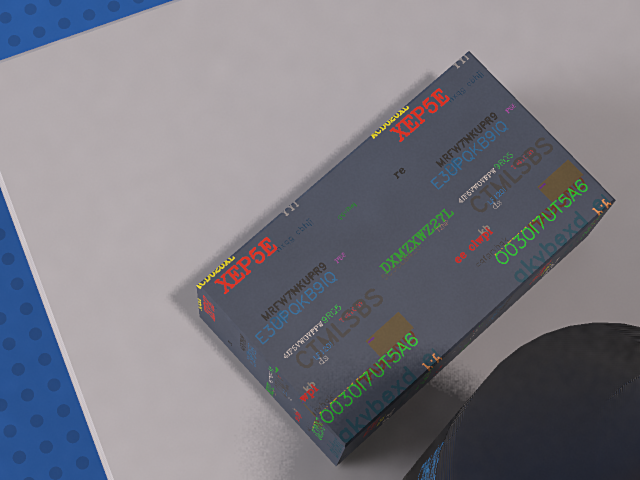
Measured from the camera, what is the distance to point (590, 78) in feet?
2.007

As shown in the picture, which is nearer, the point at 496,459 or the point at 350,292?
the point at 496,459

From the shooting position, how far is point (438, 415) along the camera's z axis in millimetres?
575

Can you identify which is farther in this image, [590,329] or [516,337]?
[516,337]

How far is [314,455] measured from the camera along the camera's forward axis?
1.867 ft

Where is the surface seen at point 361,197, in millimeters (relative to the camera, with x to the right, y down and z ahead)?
(14, -14, 543)

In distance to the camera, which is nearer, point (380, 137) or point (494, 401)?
point (494, 401)

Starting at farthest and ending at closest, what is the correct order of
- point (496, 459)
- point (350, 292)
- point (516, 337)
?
1. point (516, 337)
2. point (350, 292)
3. point (496, 459)

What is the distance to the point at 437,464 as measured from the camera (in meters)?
0.420

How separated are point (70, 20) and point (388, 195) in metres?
0.866

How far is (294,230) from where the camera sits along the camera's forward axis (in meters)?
0.539

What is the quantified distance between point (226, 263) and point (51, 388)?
0.773 metres

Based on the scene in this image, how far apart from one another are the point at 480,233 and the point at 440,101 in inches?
1.90

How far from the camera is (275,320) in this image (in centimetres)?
53.1

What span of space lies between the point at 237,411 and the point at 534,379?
218 millimetres

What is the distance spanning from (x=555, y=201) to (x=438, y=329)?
0.197 feet

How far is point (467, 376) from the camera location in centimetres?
57.9

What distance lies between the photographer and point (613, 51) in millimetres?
615

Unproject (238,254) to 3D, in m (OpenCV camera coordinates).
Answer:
(-0.027, 0.005, 0.536)

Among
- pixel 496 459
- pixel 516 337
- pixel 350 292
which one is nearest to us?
pixel 496 459

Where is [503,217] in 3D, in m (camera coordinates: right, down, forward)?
(0.062, -0.008, 0.544)

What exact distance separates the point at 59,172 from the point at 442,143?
0.469 feet

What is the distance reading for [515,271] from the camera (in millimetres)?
539
